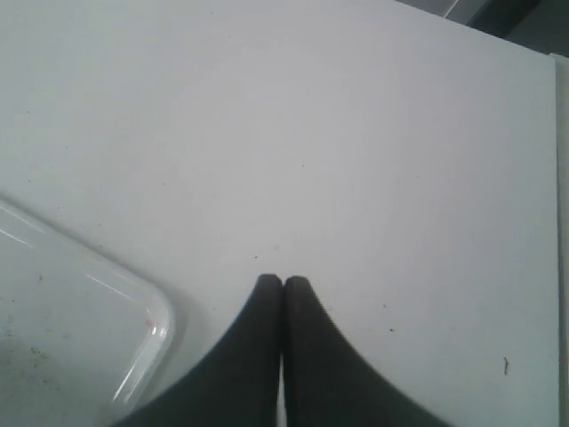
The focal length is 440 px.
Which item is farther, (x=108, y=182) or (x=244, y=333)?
(x=108, y=182)

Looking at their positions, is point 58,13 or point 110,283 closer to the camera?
point 110,283

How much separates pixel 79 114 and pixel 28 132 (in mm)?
42

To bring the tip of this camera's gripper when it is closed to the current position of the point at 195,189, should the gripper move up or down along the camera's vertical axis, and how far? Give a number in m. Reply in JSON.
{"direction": "up", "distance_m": 0.036}

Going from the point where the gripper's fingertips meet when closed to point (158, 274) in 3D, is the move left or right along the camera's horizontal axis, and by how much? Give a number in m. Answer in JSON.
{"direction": "left", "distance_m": 0.097}

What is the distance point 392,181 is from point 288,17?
0.204 metres

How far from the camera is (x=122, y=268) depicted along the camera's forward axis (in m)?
0.336

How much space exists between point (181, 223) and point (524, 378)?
0.317 m

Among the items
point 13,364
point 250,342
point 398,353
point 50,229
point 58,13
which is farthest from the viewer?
point 58,13

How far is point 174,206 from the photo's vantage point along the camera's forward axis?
1.202 ft

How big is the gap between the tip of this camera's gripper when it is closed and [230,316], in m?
0.237

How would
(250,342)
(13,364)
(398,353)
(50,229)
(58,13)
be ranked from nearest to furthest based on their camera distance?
1. (250,342)
2. (13,364)
3. (50,229)
4. (398,353)
5. (58,13)

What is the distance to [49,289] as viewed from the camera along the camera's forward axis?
325 mm

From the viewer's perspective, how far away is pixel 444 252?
40.0 centimetres

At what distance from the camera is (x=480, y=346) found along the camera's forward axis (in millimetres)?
376

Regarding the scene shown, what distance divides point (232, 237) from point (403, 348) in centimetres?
16.7

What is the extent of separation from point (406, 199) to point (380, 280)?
0.083m

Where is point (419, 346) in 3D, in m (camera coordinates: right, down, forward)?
(0.113, 0.125, 0.365)

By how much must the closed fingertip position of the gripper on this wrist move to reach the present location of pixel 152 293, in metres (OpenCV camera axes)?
(-0.098, 0.042, 0.213)

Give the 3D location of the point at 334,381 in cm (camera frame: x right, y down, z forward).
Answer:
(0.8, 3.0, 7.1)

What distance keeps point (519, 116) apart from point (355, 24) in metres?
0.202

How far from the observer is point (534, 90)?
1.609ft

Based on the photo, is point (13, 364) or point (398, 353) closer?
point (13, 364)

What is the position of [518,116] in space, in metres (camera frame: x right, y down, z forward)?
(0.252, -0.083, 0.473)

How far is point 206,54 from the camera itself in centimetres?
42.4

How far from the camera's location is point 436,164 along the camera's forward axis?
43.2 cm

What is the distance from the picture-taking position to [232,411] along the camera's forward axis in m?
0.061
